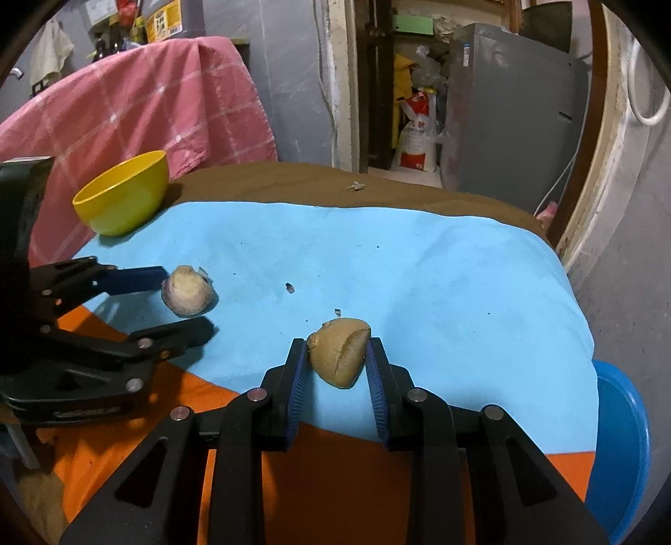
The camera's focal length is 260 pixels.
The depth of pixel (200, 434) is 6.1 centimeters.
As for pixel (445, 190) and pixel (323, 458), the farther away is pixel (445, 190).
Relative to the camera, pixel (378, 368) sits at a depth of 9.3 centimeters.
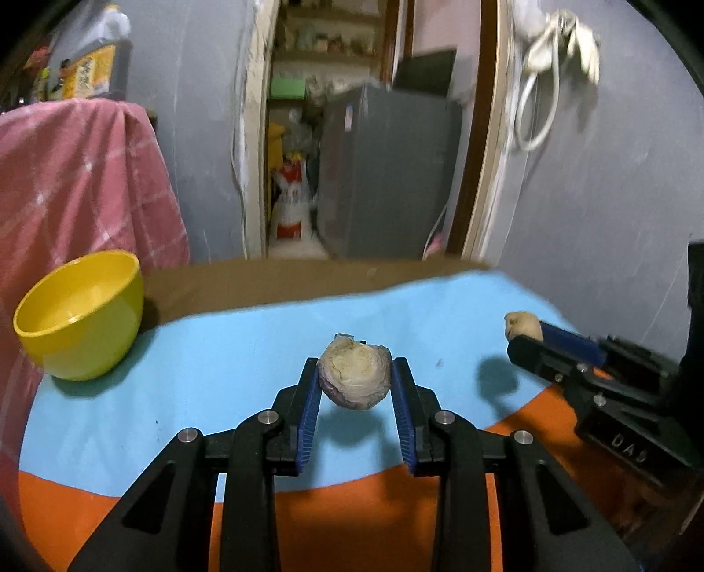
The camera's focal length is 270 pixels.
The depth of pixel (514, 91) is 54.3 centimeters.
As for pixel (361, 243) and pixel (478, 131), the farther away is pixel (361, 243).
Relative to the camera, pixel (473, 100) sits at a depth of 83.4 centimeters.
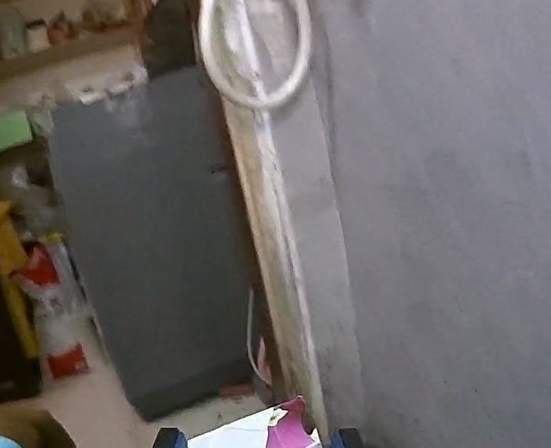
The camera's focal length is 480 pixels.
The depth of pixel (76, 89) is 190.6 centimeters.
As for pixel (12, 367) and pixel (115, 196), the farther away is pixel (12, 367).
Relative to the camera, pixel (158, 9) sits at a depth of 136.2 centimeters.
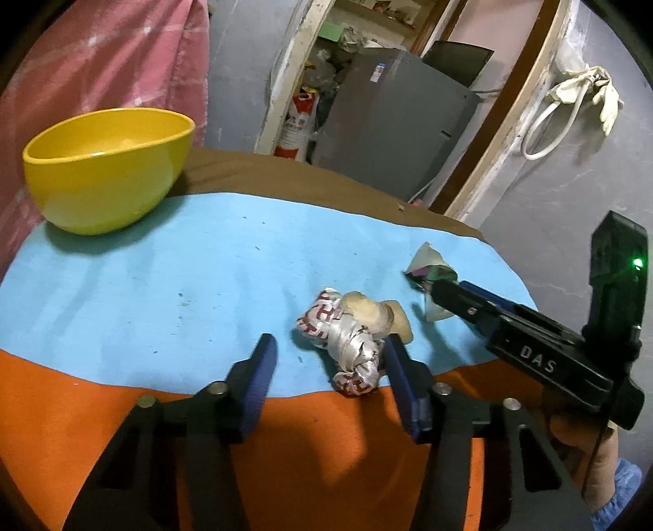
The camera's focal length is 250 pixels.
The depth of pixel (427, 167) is 107.4 centimeters.
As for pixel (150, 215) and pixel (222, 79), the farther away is pixel (222, 79).
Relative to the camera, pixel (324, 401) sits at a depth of 10.8 centimeters.
